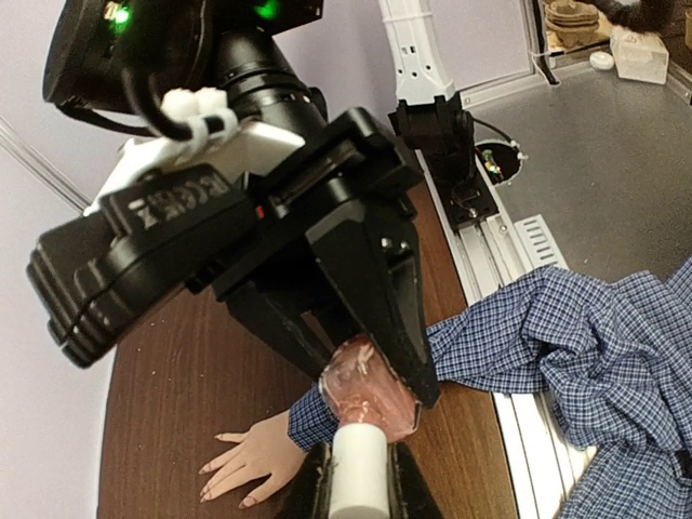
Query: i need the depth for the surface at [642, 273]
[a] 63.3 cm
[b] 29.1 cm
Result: b
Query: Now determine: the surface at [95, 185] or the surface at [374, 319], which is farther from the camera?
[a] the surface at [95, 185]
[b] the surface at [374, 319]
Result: a
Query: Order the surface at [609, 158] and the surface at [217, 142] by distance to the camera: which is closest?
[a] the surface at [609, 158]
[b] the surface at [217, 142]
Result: b
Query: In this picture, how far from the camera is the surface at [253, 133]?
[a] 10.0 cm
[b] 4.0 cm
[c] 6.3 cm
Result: a
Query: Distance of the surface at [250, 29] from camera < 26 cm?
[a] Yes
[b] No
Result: a
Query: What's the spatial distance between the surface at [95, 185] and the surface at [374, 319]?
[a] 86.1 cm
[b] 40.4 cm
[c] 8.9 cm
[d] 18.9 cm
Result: a
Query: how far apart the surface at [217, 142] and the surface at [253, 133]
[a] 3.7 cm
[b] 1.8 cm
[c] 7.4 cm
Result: b
